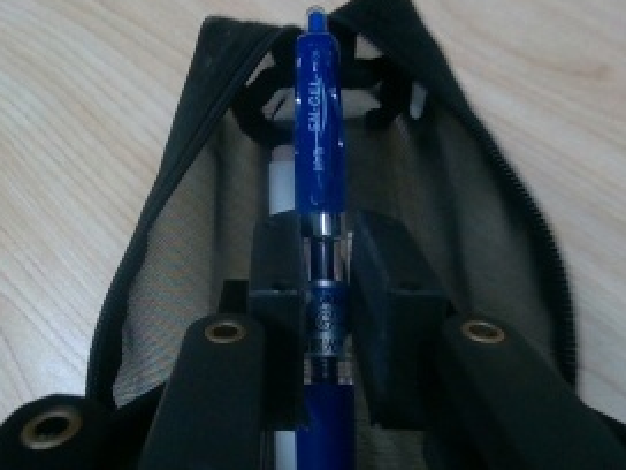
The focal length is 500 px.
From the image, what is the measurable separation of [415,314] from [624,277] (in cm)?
12.4

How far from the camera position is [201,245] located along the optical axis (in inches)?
7.02

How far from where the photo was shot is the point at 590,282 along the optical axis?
0.555 ft

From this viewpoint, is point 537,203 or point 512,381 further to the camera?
point 537,203

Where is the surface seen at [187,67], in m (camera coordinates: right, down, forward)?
(-0.056, -0.074, 0.217)

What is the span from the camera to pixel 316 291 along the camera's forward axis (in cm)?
9.9

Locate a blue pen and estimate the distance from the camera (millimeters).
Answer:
(318, 150), 112 millimeters

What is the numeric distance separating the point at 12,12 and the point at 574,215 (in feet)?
0.896

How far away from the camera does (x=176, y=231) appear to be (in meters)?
0.174

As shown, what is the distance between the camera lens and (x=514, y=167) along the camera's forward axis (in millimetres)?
186

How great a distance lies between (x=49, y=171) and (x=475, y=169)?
171 mm

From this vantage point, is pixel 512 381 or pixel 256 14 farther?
pixel 256 14

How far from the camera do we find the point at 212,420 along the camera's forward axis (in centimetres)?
5.6

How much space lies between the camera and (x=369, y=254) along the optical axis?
91 millimetres

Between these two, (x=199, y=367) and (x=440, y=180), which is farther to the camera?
(x=440, y=180)

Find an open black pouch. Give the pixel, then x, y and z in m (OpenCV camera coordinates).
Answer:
[482, 220], at (0.058, -0.005, 0.177)

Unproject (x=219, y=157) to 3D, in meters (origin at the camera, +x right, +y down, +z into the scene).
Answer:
(-0.036, -0.030, 0.192)

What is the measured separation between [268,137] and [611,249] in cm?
12.5

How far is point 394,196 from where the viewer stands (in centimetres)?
18.6
